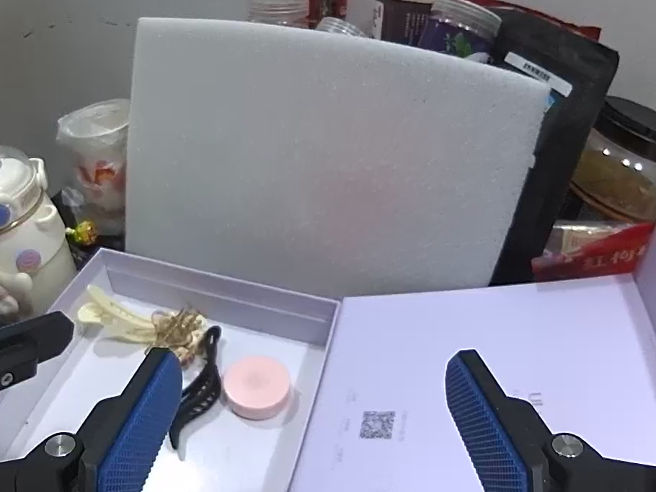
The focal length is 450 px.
If the round pink compact near (256,384) tows the lid near (465,13) behind it, which way is the pair heading in the image, right or left? Left.
If someone who confuses left with right were asked to point at the object on the right here, which would they point at, the round pink compact near (256,384) or the printed code near (377,423)? The round pink compact.
In a per-half count of items, which half's total, right or left, does the lid near (465,13) not add to? Left.
